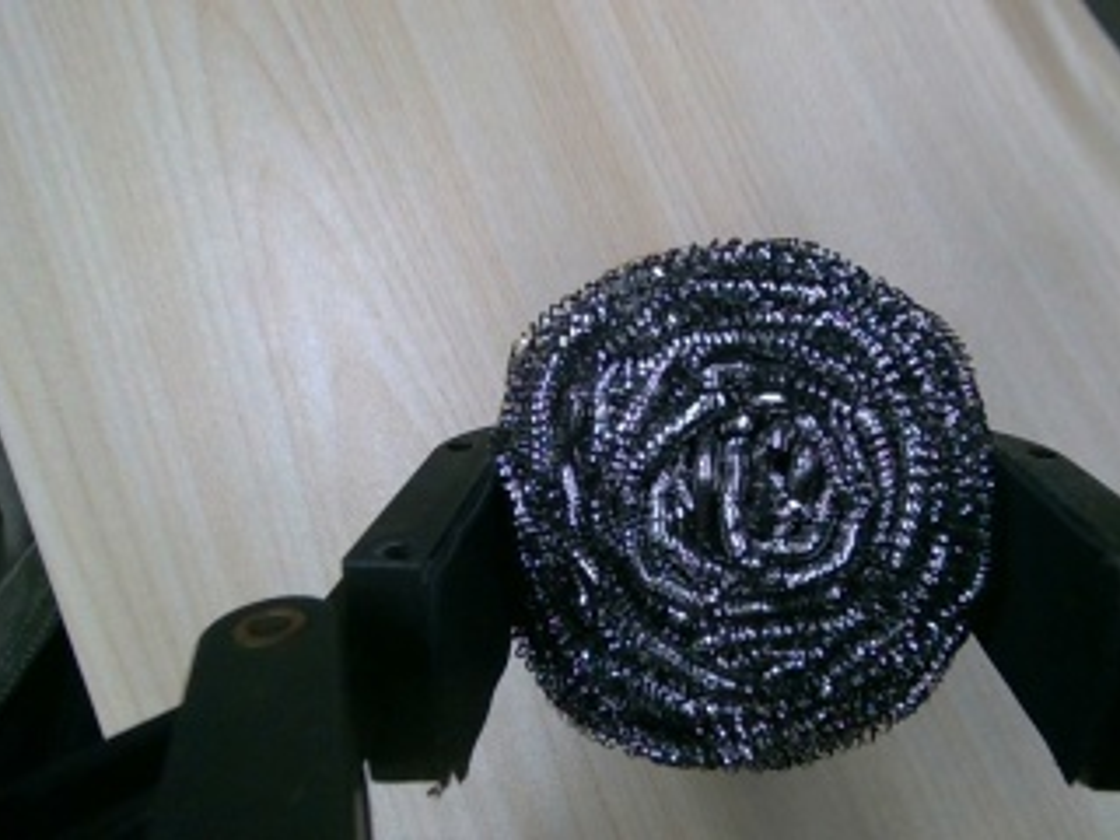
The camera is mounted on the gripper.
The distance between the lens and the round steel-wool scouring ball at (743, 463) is 7.9cm.
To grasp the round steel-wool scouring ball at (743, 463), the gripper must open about 5.2cm.
